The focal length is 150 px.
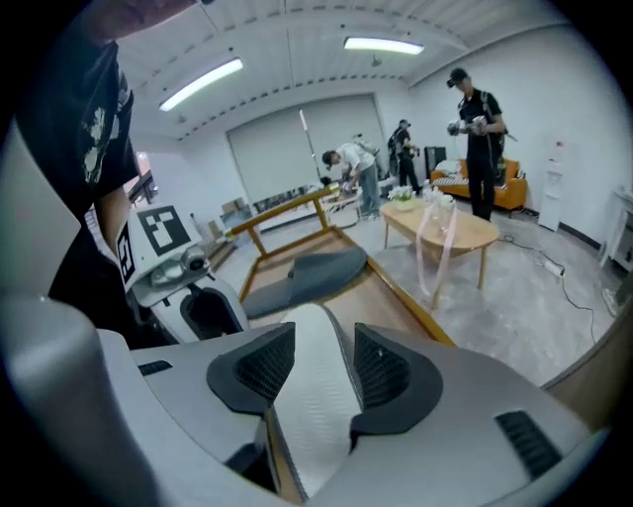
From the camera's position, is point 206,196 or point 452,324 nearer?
point 452,324

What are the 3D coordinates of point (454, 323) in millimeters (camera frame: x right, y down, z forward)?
(772, 420, 672)

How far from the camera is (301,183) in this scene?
3.271 m

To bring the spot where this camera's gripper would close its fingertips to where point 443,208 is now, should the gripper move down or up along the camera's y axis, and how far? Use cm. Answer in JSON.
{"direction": "up", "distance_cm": 28.0}

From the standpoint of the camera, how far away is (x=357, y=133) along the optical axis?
9.147 feet

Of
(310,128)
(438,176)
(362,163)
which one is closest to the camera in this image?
(362,163)

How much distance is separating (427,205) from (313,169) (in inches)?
112.93

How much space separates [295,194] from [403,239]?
2.666 meters

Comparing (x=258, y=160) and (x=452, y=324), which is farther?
(x=258, y=160)

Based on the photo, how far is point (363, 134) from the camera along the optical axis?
2796 mm

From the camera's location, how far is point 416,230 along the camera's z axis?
77.5 centimetres

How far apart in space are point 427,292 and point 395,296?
96.0 centimetres

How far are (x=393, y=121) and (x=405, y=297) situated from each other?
4.039 m

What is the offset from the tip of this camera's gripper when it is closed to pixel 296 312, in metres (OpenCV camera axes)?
(-0.036, 0.039, 0.114)

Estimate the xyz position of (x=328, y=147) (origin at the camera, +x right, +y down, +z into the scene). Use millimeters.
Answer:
(103, -2344, 2926)

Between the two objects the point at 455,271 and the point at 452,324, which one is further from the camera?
the point at 455,271

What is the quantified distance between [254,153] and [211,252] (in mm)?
2307

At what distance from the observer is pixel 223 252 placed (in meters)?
2.605

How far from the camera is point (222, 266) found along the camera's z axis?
7.682 feet

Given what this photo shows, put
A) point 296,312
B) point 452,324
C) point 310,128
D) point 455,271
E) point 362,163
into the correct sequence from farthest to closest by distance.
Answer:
point 310,128 > point 362,163 > point 455,271 > point 452,324 > point 296,312

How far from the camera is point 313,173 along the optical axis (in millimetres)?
3200

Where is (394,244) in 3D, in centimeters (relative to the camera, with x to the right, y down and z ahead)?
(76.5, -9.3, 155.0)

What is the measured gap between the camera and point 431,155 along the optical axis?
2353mm

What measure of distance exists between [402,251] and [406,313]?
143.3cm

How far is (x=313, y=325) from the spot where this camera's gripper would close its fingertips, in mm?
93

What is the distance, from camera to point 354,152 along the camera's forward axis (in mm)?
1715

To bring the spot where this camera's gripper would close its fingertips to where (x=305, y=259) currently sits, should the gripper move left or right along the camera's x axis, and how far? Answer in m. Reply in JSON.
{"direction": "left", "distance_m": 0.028}
